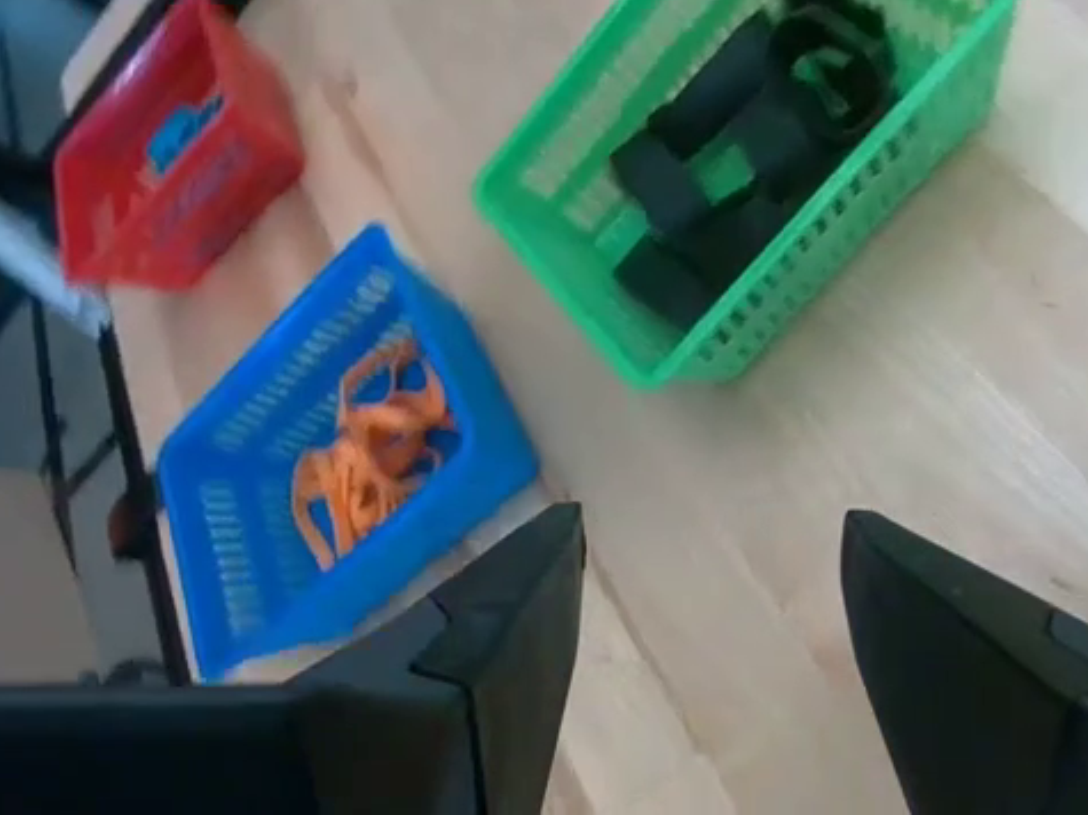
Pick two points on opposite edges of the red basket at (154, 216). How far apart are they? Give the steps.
Physical size ≈ 16.2 cm
Edges: (64, 266), (266, 60)
Size in the image = sqrt((266 - 64)^2 + (266 - 60)^2) = 289 px
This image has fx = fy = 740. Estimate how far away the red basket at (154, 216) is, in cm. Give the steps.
Depth = focal length * physical size / size in the image = 740 * 16.2 / 289 = 41.5 cm
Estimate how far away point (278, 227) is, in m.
0.417
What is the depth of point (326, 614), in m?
0.279
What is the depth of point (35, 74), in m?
2.865
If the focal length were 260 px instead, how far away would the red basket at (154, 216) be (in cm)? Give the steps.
Depth = focal length * physical size / size in the image = 260 * 16.2 / 289 = 14.6 cm
